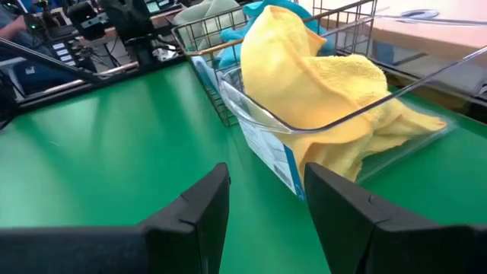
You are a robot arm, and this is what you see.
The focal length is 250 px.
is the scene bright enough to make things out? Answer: Yes, it's well lit.
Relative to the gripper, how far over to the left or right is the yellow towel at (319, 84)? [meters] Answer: Right by 0.054 metres.
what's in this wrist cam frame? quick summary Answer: A gripper's two dark fingers point over a green surface toward a clear bin holding yellow cloth, with a wire basket of cloth and some dark equipment behind it.
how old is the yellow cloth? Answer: Can't tell from a photo.
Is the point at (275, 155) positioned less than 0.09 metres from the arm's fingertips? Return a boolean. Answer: False
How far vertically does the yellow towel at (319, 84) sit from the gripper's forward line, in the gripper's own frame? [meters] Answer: Up by 0.025 metres.
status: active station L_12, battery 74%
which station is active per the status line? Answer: The active station is L_12.
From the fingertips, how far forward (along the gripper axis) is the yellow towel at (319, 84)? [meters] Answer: Approximately 0.113 metres.
